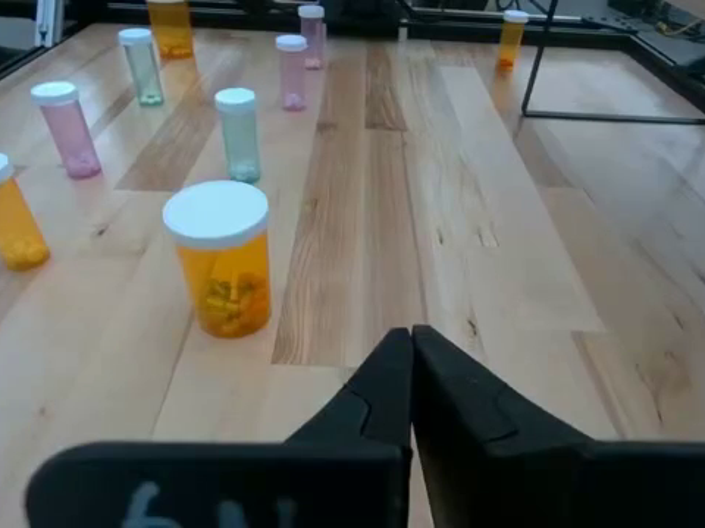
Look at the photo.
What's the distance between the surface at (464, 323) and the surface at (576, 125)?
307 millimeters
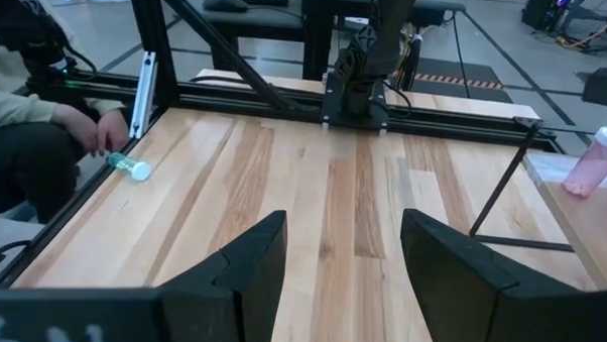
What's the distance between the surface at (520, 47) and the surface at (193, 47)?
3481 millimeters
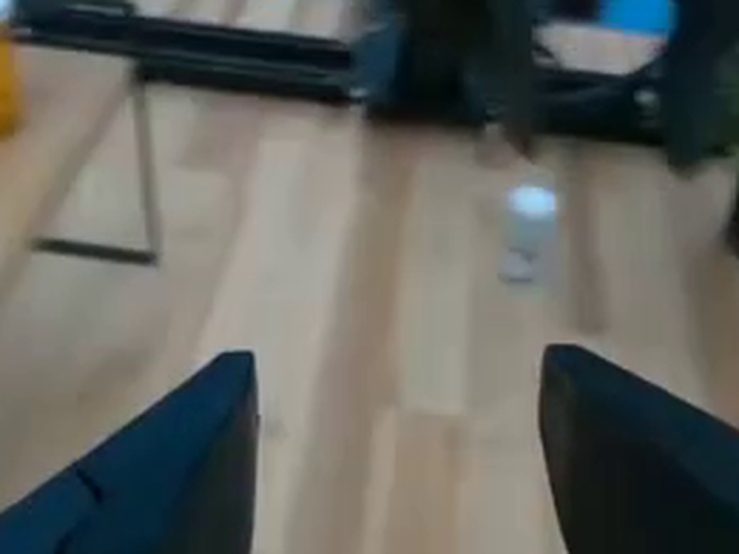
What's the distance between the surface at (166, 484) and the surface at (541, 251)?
576 millimeters
